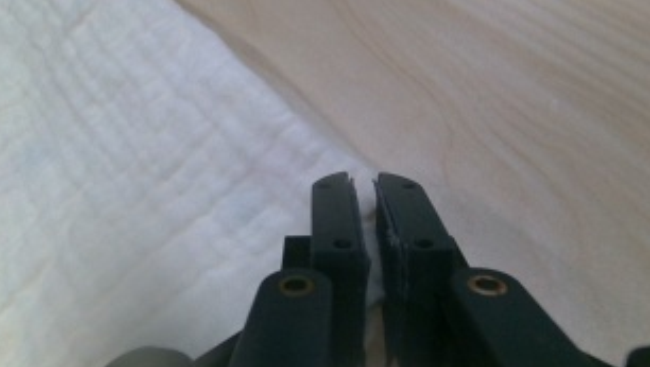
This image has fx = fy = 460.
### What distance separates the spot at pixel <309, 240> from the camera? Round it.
3 inches

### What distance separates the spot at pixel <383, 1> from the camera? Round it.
6 inches

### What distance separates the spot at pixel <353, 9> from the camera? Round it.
6 inches

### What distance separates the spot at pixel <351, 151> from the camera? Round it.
5 inches

